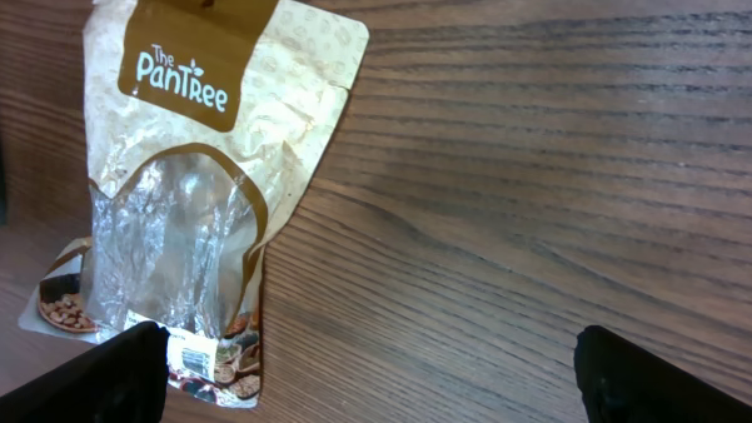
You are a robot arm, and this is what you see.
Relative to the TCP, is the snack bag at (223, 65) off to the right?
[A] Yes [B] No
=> [B]
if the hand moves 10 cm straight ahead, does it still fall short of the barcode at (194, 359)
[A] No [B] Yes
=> [A]
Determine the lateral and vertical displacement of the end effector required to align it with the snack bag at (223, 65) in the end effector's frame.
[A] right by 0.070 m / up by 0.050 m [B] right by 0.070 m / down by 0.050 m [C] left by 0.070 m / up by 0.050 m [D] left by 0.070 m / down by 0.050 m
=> [C]
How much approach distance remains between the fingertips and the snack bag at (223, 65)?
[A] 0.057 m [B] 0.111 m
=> [B]
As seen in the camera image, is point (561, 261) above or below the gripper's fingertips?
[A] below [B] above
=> [B]
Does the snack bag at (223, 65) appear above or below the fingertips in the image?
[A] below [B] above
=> [B]
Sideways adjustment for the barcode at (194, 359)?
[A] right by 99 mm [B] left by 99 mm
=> [B]
